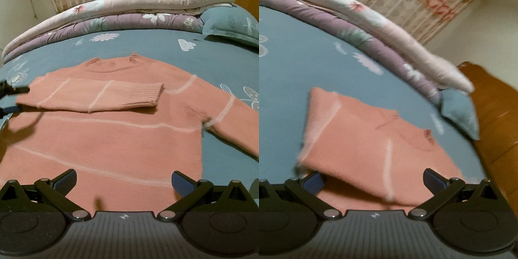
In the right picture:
Range to the pillow at pixel (460, 111)? About 81.1 centimeters from the camera.
What's the distance to the spot at (273, 56) from the camera position? Depth: 20.3 centimeters.
What's the distance to the folded sleeve at pixel (356, 143) from the camera position? Looks like 20.4 centimeters.
How far is the spot at (429, 154) from me, looking through this camera? 36.8 centimeters from the camera.
Need the closer of the spot at (307, 134) and the spot at (465, 125) to the camera. the spot at (307, 134)
what depth is the spot at (406, 180) at The camera is 22.9 centimeters from the spot at (406, 180).
How much distance separates the camera from the spot at (402, 14)? Its depth is about 169.1 centimeters.
Could you estimate how far the spot at (456, 60) is from the camera? 176.1 centimeters.
